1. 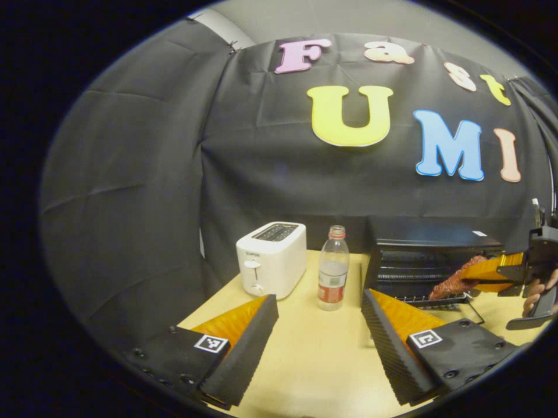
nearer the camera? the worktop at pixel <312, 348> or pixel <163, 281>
worktop at pixel <312, 348>
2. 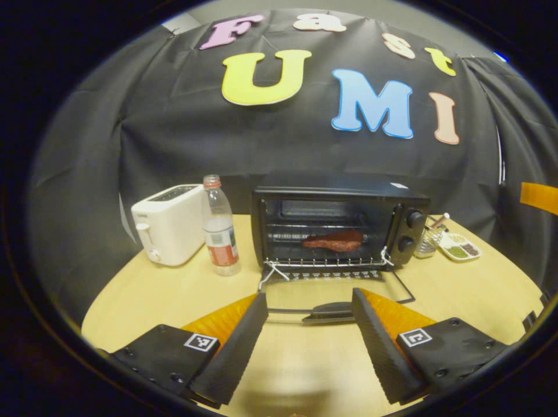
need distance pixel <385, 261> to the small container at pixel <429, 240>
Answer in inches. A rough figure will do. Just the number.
7
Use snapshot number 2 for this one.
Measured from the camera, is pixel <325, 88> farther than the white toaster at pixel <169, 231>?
yes
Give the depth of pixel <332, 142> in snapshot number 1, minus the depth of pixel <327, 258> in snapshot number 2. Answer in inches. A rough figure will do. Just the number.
11
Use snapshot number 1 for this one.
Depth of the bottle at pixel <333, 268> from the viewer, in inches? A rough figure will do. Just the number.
14
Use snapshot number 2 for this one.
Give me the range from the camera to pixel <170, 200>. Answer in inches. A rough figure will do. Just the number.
15
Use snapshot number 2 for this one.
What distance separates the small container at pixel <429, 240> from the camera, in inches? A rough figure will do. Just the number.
14
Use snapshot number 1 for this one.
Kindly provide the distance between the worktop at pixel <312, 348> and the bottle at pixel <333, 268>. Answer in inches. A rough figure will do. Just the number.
8
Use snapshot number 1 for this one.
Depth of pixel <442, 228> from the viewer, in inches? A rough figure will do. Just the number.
14
